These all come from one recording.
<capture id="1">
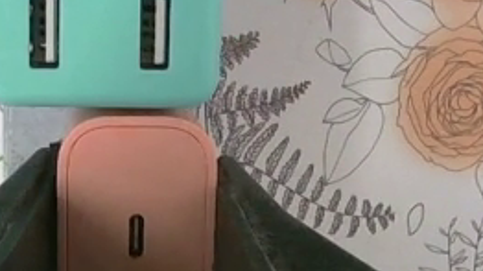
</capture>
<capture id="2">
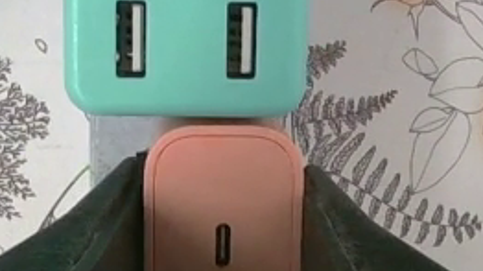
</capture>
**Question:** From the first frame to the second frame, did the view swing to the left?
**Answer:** yes

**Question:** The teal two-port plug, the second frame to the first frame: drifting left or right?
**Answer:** left

